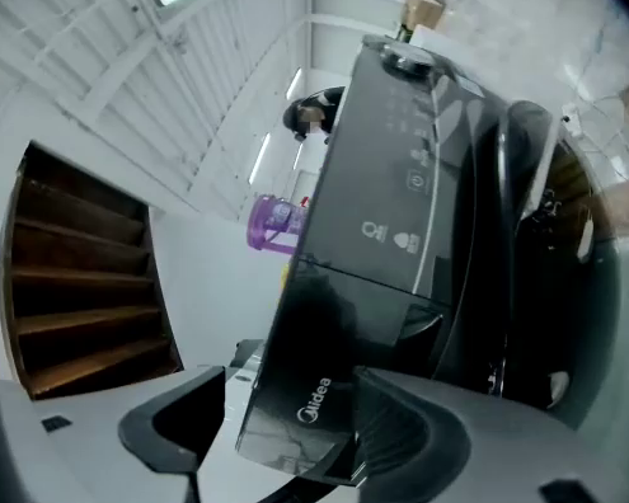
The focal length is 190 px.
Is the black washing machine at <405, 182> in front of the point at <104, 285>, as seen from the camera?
Yep
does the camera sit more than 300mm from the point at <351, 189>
Nope
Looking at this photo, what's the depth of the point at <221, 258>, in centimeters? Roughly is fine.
The point at <221, 258> sits about 151cm away.
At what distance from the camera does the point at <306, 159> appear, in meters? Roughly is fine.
I'd estimate 6.32m.
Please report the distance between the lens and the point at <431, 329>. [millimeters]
It's 139mm away.
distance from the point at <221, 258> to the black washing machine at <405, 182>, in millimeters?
My estimate is 1618mm.
